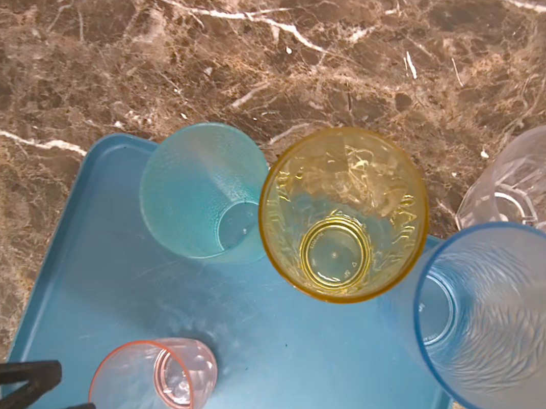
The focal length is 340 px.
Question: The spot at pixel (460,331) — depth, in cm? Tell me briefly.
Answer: 25.5 cm from the camera.

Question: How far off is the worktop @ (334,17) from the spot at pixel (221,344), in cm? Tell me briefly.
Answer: Approximately 31.4 cm.

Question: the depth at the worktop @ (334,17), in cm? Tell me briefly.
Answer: It's 35.6 cm away.

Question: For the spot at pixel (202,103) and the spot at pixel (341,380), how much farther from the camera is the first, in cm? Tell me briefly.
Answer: Depth difference is 8.7 cm.

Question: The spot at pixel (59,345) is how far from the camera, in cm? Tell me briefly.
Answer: I'd estimate 32.6 cm.

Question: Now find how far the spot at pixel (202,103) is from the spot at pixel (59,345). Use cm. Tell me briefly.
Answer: That's roughly 25.7 cm.

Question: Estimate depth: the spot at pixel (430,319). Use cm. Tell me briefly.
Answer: About 27.1 cm from the camera.

